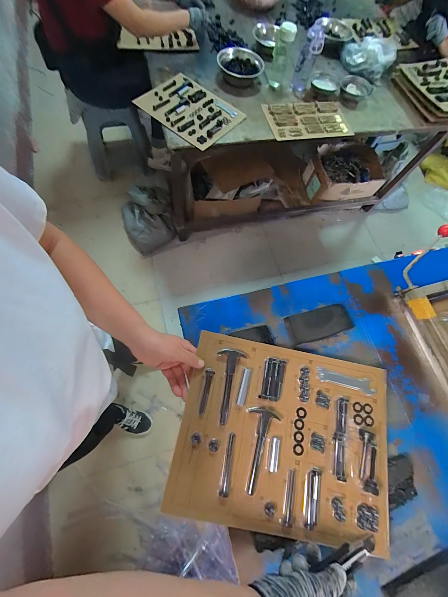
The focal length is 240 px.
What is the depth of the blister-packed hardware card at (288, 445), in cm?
45.5
